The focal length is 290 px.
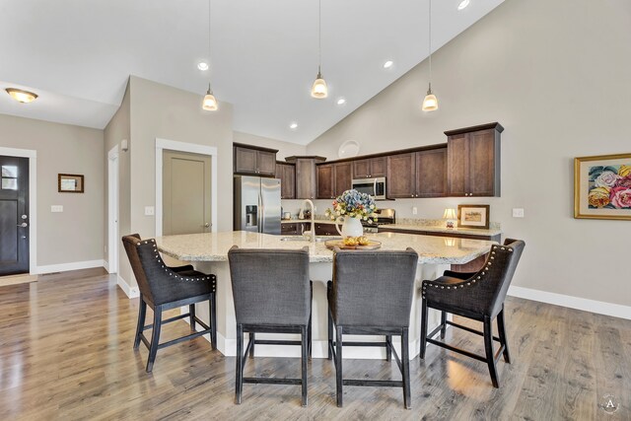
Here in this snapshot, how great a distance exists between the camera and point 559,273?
3.79 metres

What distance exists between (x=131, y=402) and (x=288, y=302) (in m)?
1.21

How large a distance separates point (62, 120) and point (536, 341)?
754 centimetres

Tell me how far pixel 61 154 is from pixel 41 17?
3092mm

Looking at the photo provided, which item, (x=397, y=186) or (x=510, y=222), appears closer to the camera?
(x=510, y=222)

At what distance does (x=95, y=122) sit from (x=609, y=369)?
7.55m

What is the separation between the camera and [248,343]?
2.22 metres

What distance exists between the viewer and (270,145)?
21.2 feet

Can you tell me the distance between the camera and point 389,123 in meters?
5.57

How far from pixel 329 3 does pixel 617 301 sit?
4.92 m

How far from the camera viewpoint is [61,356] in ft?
7.98

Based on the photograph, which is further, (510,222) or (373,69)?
(373,69)

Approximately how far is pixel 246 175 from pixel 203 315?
3177 millimetres

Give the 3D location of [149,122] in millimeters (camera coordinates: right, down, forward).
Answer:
(-2313, -1222, 4039)

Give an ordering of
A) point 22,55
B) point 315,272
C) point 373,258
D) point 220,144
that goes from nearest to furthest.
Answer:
1. point 373,258
2. point 315,272
3. point 22,55
4. point 220,144

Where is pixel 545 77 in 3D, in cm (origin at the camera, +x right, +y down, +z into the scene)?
(305, -176, 385)

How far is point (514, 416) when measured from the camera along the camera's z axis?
1.75 metres

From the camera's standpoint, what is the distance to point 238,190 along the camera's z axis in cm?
516

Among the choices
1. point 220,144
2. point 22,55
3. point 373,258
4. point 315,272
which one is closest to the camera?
point 373,258

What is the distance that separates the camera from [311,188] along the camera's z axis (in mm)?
6531

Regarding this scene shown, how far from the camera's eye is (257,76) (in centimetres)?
451

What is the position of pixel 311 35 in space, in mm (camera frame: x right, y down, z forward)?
(-61, -2419, 4000)

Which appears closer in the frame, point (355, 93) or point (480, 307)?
point (480, 307)
